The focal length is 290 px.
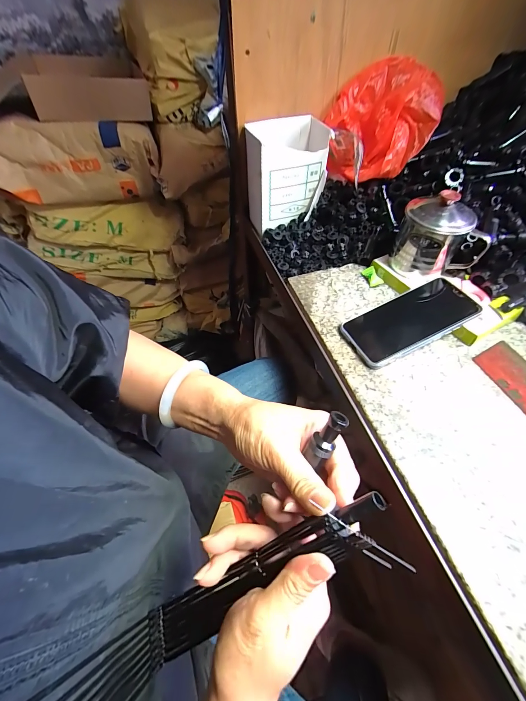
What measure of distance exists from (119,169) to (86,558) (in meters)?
0.96

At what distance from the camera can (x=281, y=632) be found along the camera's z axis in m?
0.17

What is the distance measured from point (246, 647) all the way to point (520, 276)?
0.45 meters

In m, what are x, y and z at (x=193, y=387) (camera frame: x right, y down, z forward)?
(-0.062, 0.033, 0.256)

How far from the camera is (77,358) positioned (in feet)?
0.84

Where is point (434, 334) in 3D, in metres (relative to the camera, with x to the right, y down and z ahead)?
(0.203, -0.019, 0.340)

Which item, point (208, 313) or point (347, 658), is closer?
point (347, 658)

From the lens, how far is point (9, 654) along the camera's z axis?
0.12m

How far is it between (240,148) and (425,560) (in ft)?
3.13

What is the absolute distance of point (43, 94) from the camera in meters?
0.84

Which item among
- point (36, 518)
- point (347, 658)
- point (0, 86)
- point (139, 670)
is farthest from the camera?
point (0, 86)

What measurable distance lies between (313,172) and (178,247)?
625 mm

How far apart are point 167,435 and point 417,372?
353 millimetres

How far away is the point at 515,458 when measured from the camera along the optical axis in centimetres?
27.4

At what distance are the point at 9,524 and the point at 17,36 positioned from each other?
4.917 ft

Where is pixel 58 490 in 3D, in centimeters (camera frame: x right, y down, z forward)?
(-12.2, 8.3, 17.1)

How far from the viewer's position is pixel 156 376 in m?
0.27

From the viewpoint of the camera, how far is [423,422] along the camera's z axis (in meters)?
0.30

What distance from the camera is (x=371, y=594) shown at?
698 mm

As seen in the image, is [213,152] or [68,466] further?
[213,152]

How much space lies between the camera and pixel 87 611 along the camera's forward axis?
16.3 cm

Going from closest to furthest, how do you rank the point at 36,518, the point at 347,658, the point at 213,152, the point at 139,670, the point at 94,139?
1. the point at 36,518
2. the point at 139,670
3. the point at 347,658
4. the point at 94,139
5. the point at 213,152

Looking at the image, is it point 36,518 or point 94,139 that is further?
point 94,139
